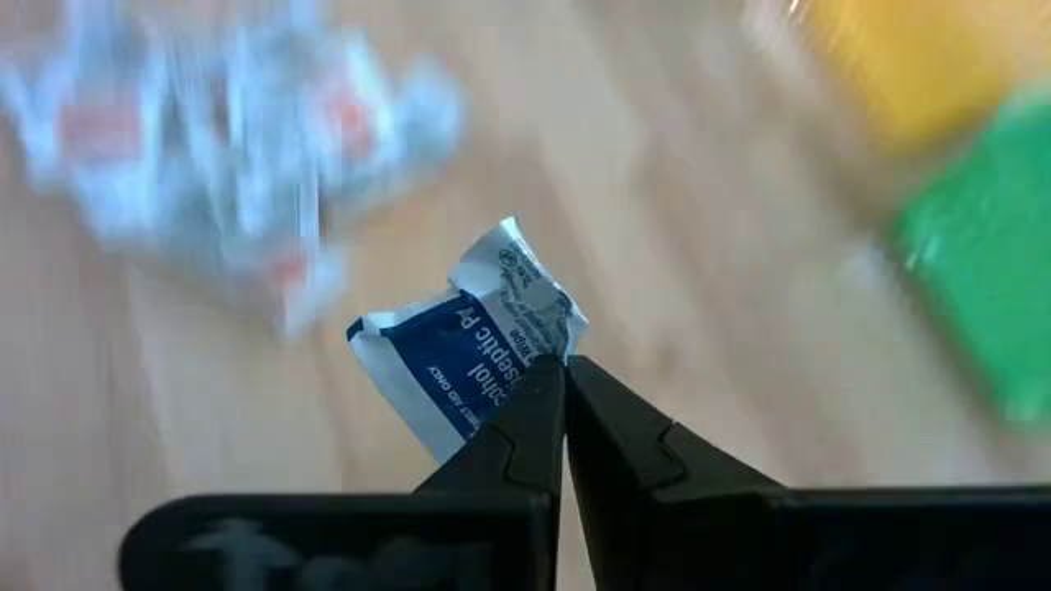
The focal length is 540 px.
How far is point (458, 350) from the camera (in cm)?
10.2
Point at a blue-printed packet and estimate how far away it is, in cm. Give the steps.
Location: (447, 352)
Edge pixels: (389, 400), (554, 279)
Size in the image = √((554 − 389)² + (400 − 279)²) = 205 px
Actual size ≈ 3.8 cm
Depth = focal length × actual size / size in the image = 540 × 3.8 / 205 = 10.0 cm
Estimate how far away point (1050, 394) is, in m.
0.179
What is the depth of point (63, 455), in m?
0.132
